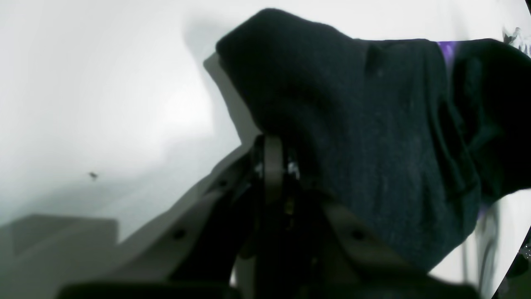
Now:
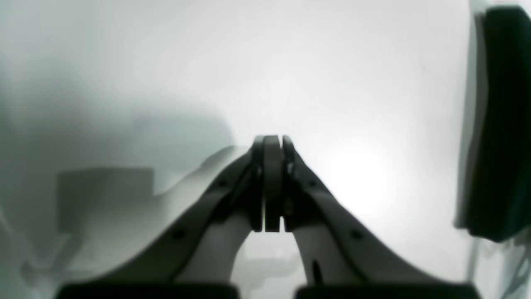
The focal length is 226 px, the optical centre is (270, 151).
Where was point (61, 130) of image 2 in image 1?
out of view
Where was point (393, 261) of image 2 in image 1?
on the gripper
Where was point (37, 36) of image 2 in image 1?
out of view
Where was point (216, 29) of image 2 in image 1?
out of view
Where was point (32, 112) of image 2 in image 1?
out of view
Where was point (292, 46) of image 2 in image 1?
out of view
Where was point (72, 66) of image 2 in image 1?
out of view
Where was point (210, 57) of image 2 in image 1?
out of view
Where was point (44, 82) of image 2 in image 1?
out of view
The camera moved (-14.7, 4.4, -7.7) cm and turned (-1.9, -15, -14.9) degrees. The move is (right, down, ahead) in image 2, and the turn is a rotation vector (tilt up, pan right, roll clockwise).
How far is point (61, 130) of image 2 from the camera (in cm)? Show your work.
Same point in image 1: out of view, so can't triangulate
Depth by eye ≈ 13.1 cm
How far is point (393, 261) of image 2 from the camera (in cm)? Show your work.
Same point in image 1: it moves with the camera, so can't triangulate
Depth by eye ≈ 5.5 cm
